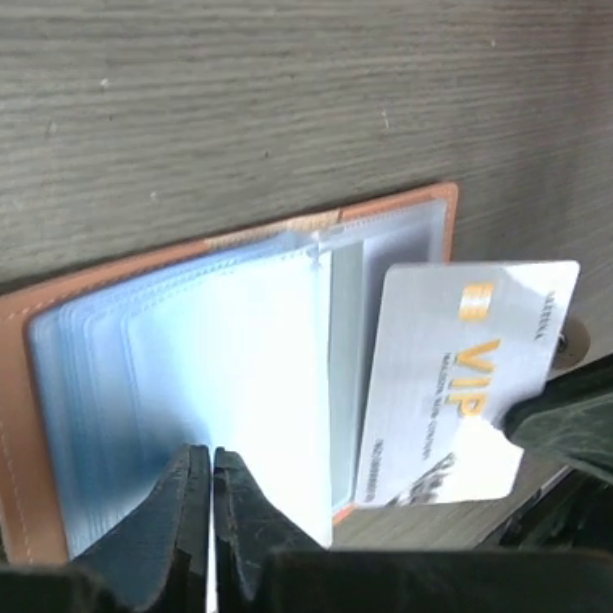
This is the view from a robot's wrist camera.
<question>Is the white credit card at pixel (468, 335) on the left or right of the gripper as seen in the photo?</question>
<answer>right</answer>
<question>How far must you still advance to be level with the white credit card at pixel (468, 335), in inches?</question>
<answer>1.8 inches</answer>
